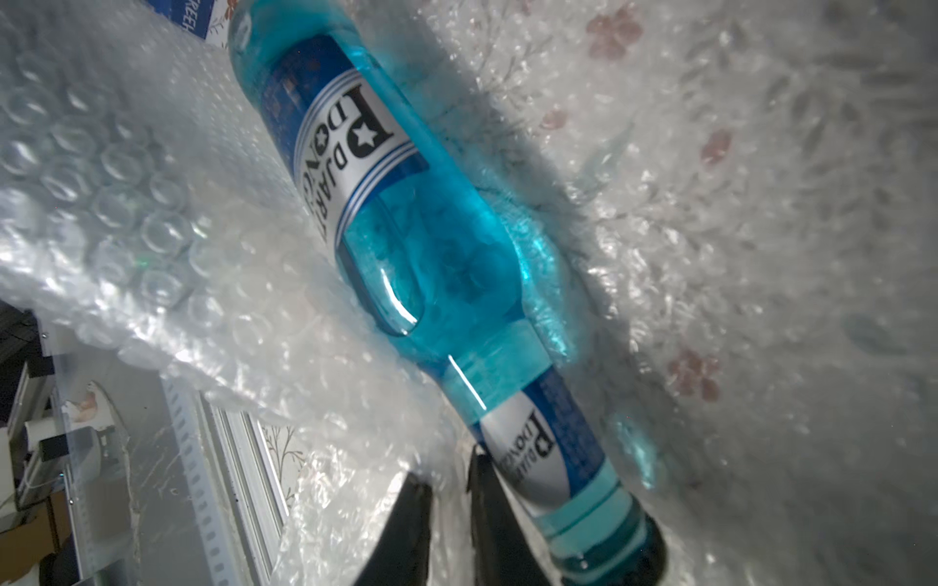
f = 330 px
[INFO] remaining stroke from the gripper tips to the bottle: 0.9 inches
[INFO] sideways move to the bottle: 0.5 inches to the left
